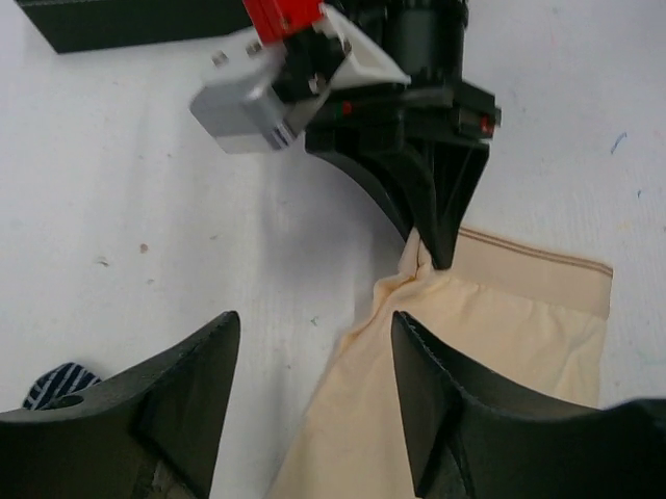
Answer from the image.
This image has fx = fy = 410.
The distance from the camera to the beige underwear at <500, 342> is 25.7 centimetres.
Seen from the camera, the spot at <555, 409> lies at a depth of 6.6 centimetres.
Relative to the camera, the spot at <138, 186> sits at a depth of 28.7 centimetres.
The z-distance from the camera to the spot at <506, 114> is 32.1 centimetres.
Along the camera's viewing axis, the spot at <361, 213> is 28.9 centimetres out.
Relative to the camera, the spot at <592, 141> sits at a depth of 31.8 centimetres.
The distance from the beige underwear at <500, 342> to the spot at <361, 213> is 12.5 centimetres.
